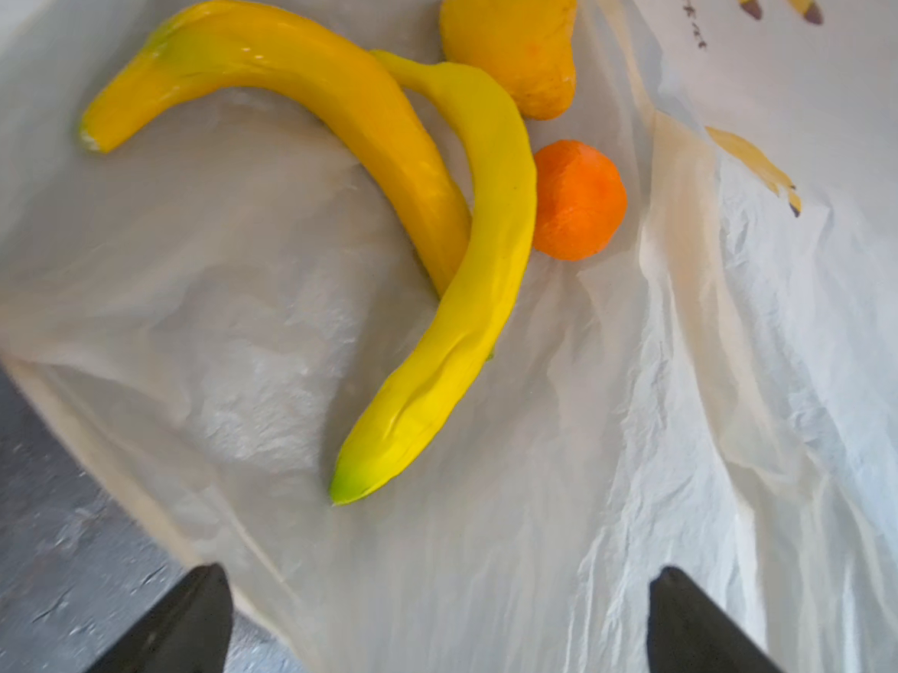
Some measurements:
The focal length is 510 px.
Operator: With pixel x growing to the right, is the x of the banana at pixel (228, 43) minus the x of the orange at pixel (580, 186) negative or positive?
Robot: Negative.
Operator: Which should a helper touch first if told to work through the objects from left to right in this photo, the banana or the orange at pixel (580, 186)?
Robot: The banana.
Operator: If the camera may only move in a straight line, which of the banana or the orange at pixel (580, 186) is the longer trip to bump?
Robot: The orange.
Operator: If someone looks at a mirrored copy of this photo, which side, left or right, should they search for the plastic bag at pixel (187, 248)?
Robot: Right.
